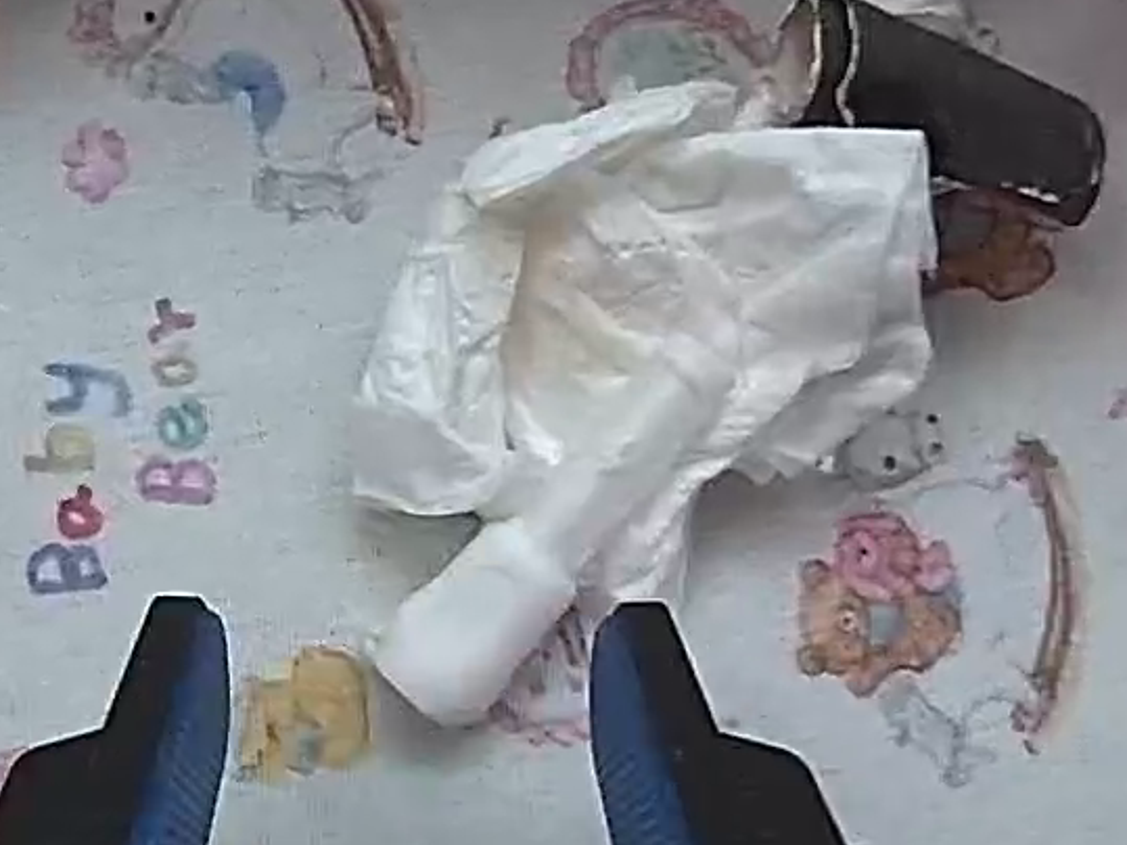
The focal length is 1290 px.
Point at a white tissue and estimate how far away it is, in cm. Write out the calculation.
Location: (655, 291)
Endpoints: (400, 511), (870, 130)
Size in the image = √((870 - 400)² + (511 - 130)²) = 605 px
Actual size ≈ 6.7 cm
Depth = focal length · actual size / size in the image = 1290 · 6.7 / 605 = 14.3 cm
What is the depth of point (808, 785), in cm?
8.9
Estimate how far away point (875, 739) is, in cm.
14.7
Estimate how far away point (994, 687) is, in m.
0.150
